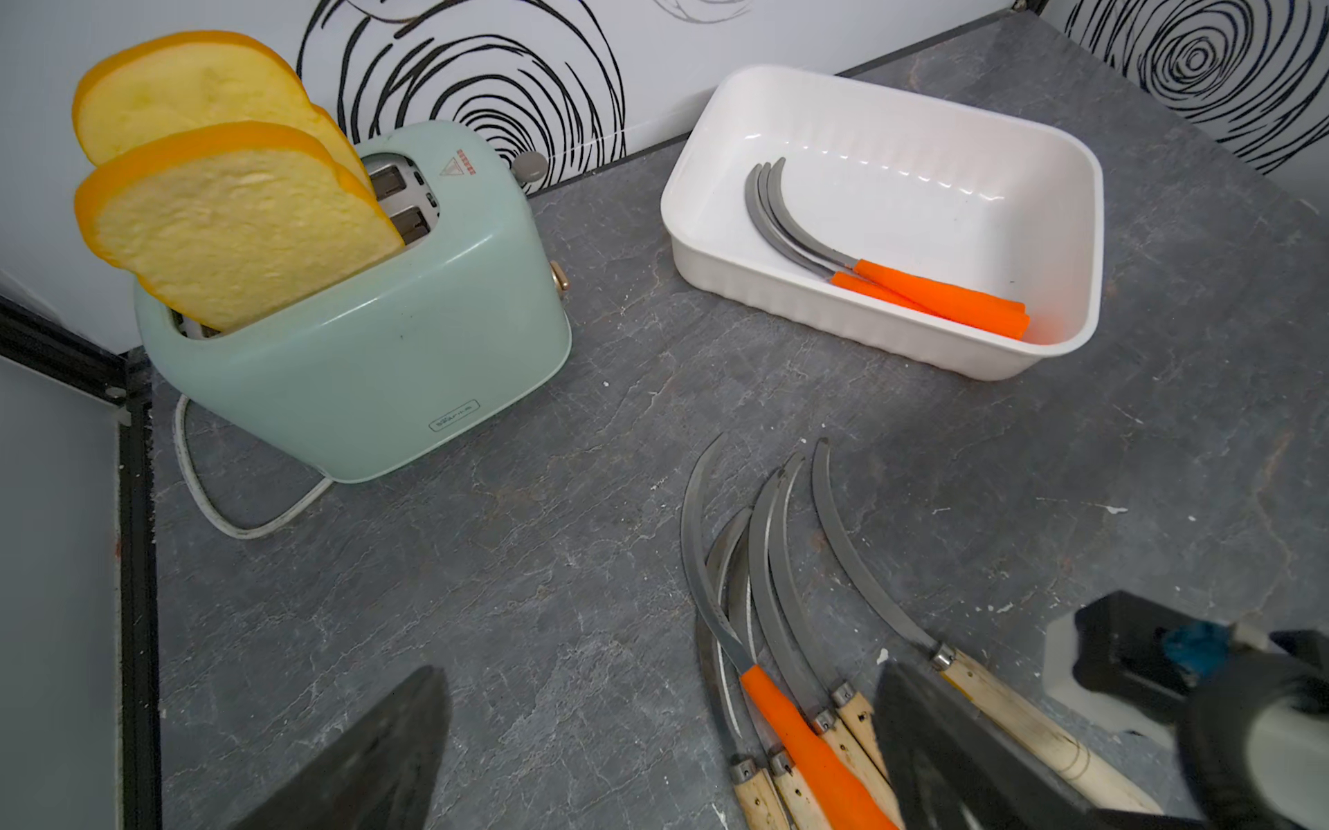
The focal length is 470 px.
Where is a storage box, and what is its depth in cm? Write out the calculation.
Location: (1078, 215)
Endpoints: (673, 169), (1102, 274)
Apparent size = sqrt((1102 - 673)**2 + (274 - 169)**2) = 442 px
True size ~ 35.3 cm
Distance from the camera = focal length * true size / apparent size = 470 * 35.3 / 442 = 37.5 cm
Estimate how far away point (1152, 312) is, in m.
0.43
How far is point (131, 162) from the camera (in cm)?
18.1
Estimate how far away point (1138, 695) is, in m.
0.16
